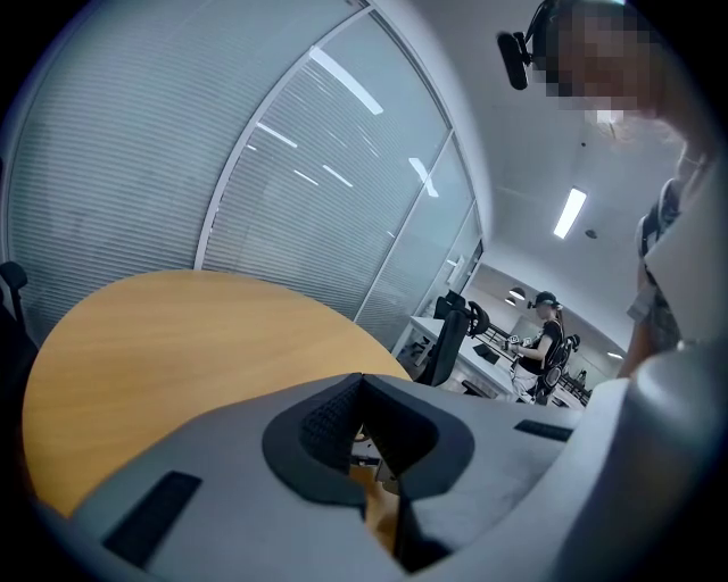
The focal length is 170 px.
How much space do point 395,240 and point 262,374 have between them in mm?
1204

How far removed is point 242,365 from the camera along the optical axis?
31.2 centimetres

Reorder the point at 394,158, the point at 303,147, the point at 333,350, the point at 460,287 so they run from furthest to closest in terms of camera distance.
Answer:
the point at 460,287
the point at 394,158
the point at 303,147
the point at 333,350

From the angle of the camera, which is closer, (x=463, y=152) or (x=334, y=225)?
(x=334, y=225)

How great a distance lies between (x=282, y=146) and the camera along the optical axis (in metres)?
0.540

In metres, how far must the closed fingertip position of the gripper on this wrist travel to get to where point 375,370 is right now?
0.491

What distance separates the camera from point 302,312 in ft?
2.215

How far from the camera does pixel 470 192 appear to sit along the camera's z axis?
1732mm

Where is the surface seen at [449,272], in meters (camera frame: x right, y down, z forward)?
(1.277, -0.289, 2.411)

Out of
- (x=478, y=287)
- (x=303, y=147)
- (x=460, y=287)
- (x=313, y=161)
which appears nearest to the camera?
(x=303, y=147)

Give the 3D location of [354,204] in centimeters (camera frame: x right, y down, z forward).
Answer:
(-5.8, -49.4, 90.5)

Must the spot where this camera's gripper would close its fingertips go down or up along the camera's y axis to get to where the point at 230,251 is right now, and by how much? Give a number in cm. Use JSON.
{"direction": "up", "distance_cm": 22.5}

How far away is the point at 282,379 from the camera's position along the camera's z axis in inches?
13.32

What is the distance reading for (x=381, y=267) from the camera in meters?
1.322

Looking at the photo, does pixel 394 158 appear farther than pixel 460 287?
No

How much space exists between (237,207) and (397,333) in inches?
82.73

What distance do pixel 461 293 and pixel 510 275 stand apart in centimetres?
118.0

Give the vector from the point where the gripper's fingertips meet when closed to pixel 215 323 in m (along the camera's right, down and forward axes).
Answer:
(-0.401, 0.031, 0.257)

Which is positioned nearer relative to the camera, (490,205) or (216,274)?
(216,274)

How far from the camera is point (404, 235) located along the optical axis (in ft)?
4.320

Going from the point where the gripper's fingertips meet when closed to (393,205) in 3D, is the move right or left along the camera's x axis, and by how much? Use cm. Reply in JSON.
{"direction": "right", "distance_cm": 18.5}

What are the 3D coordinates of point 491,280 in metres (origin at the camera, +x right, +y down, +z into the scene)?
(3.430, -0.305, 4.011)

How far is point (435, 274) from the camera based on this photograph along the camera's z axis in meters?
2.072

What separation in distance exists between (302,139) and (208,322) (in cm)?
77.9

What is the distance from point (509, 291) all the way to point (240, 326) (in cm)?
527.9

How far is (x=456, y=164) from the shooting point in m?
1.307

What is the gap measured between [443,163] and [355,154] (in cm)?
91.7
